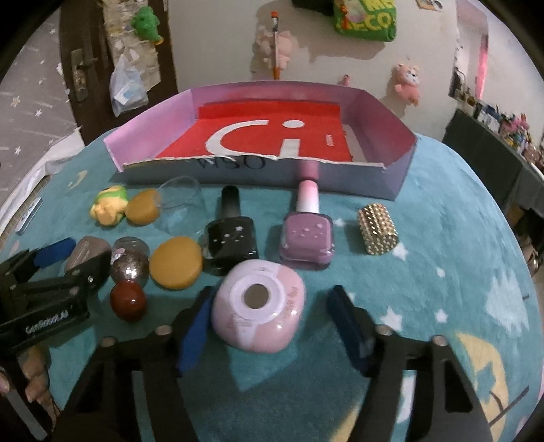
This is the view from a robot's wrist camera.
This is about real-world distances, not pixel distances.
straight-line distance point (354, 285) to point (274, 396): 84 mm
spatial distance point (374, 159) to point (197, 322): 252 mm
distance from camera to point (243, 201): 179 mm
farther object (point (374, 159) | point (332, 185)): point (374, 159)
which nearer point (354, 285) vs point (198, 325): point (198, 325)
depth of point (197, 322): 83 mm
